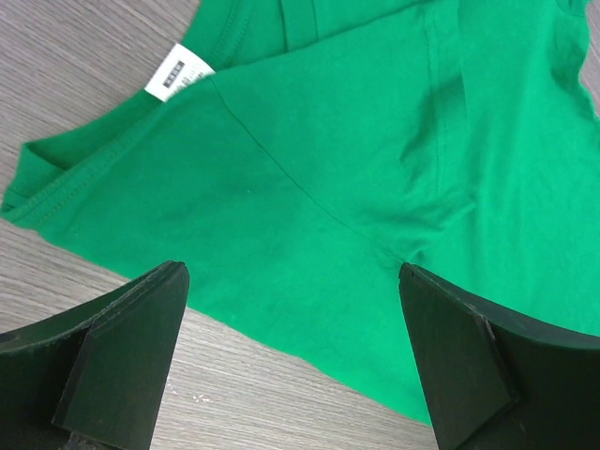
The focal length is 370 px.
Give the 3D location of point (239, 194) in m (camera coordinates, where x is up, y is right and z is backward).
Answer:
(0.019, -0.037, -0.220)

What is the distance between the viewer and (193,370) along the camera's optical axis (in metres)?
0.238

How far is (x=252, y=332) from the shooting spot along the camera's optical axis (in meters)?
0.248

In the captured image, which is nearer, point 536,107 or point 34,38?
point 34,38

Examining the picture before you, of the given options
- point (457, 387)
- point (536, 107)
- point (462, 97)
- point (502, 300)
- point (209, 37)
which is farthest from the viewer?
point (502, 300)

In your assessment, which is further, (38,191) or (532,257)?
(532,257)

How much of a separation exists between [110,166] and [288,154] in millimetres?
98

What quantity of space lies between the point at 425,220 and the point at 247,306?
5.79 inches

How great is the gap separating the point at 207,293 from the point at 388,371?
174 millimetres

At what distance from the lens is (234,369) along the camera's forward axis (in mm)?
250

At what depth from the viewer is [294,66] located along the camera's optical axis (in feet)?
0.706

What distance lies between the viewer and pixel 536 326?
0.082m

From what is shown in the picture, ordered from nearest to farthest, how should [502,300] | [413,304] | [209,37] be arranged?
[413,304]
[209,37]
[502,300]

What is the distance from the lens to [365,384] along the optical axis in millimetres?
303

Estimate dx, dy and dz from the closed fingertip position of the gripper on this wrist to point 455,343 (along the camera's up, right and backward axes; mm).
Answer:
(-13, 45, 50)

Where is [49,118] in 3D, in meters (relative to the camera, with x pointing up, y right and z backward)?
(0.053, -0.122, -0.176)

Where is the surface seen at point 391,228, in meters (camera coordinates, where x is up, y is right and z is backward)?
(-0.001, 0.066, -0.268)

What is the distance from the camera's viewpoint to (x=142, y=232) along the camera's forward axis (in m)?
0.202

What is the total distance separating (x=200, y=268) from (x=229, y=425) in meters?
0.121

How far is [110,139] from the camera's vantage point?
188mm

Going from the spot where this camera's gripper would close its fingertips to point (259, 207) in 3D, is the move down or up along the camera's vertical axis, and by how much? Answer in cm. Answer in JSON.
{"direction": "up", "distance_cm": 3.0}

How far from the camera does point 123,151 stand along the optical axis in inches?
7.47

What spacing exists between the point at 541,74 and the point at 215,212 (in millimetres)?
289

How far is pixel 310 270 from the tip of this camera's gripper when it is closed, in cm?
10.4

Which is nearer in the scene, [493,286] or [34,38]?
[34,38]

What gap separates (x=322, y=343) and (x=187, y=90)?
0.634ft

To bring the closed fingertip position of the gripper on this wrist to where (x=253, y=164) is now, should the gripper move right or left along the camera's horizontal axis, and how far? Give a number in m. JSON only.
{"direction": "left", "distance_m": 0.025}
